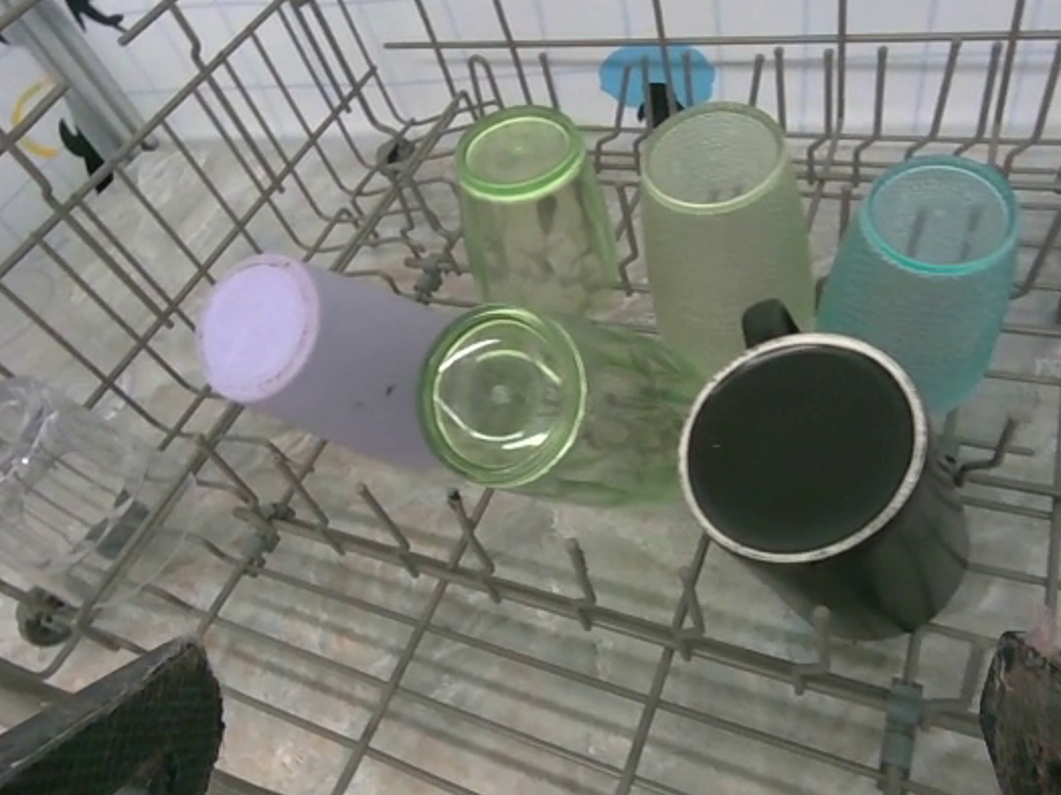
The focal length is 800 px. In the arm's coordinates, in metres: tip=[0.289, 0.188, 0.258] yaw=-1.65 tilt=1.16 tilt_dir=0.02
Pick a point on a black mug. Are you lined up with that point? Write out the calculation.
Black mug: pixel (814, 476)
Spot straight below the gripper: below the image
Offset right in the image ≈ 0.041 m
Offset up in the image ≈ 0.103 m
Image right, in the arm's axes = (cos(yaw), sin(yaw)) = (cos(-1.65), sin(-1.65)) = (-0.079, -0.997)
Image up, in the arm's axes = (-sin(yaw), cos(yaw)) = (0.997, -0.079)
Move = offset right · image right + offset up · image up = 0.041 · (-0.079, -0.997) + 0.103 · (0.997, -0.079) = (0.099, -0.049) m
Goal = tip + move = (0.289, 0.188) + (0.099, -0.049) = (0.388, 0.139) m
Length of the move = √(0.099² + (-0.049)²) = 0.110 m
Lined up (within 0.02 m)? 0.110 ≥ 0.02, so no
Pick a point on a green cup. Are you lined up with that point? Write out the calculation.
Green cup: pixel (563, 409)
Spot straight below the gripper: below the image
Offset right in the image ≈ -0.033 m
Offset up in the image ≈ 0.125 m
Image right, in the arm's axes = (cos(yaw), sin(yaw)) = (cos(-1.65), sin(-1.65)) = (-0.079, -0.997)
Image up, in the arm's axes = (-sin(yaw), cos(yaw)) = (0.997, -0.079)
Move = offset right · image right + offset up · image up = -0.033 · (-0.079, -0.997) + 0.125 · (0.997, -0.079) = (0.127, 0.023) m
Goal = tip + move = (0.289, 0.188) + (0.127, 0.023) = (0.416, 0.211) m
Length of the move = √(0.127² + 0.023²) = 0.129 m
Lined up (within 0.02 m)? 0.129 ≥ 0.02, so no
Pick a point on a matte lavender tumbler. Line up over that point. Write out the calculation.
Matte lavender tumbler: pixel (316, 348)
Spot straight below the gripper: below the image
Offset right in the image ≈ -0.132 m
Offset up in the image ≈ 0.175 m
Image right, in the arm's axes = (cos(yaw), sin(yaw)) = (cos(-1.65), sin(-1.65)) = (-0.079, -0.997)
Image up, in the arm's axes = (-sin(yaw), cos(yaw)) = (0.997, -0.079)
Move = offset right · image right + offset up · image up = -0.132 · (-0.079, -0.997) + 0.175 · (0.997, -0.079) = (0.185, 0.118) m
Goal = tip + move = (0.289, 0.188) + (0.185, 0.118) = (0.474, 0.306) m
Length of the move = √(0.185² + 0.118²) = 0.219 m
Lined up to begin with (within 0.02 m)? 0.219 ≥ 0.02, so no
